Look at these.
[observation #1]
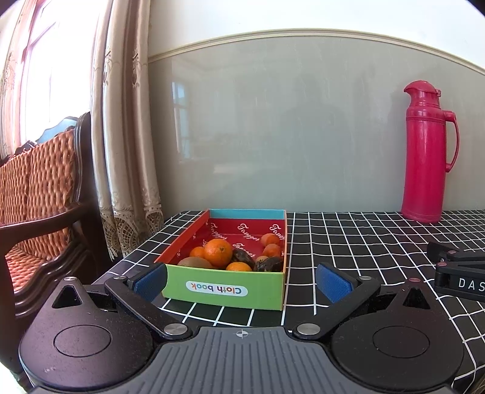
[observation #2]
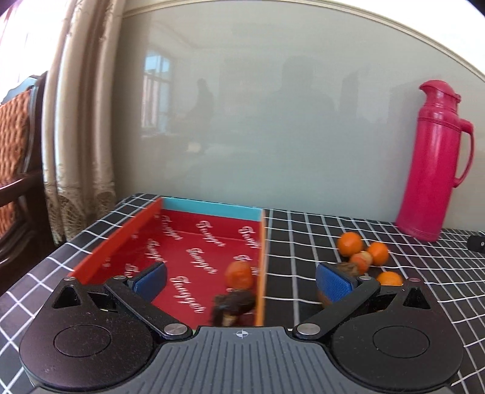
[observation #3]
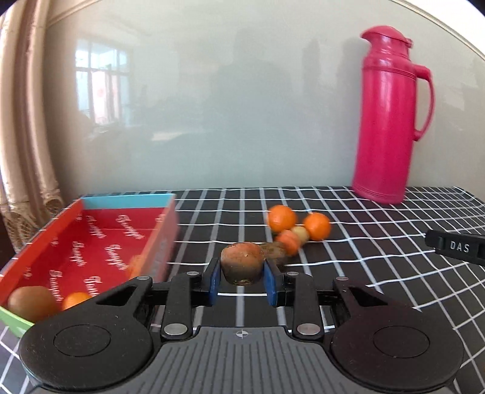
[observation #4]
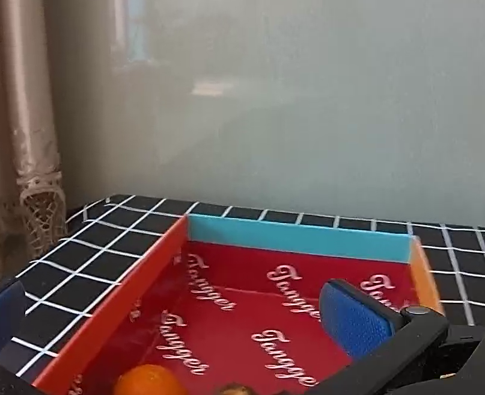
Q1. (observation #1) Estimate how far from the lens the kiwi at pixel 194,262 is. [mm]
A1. 289 mm.

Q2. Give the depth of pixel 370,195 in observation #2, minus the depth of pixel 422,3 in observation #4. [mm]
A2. 90 mm.

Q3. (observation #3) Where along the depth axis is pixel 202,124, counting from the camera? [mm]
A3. 467 mm.

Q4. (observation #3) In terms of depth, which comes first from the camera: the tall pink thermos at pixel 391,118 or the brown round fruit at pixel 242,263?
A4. The brown round fruit.

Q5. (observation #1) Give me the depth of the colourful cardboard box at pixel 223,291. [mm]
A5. 264 mm.

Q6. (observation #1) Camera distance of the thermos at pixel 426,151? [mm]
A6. 433 mm.

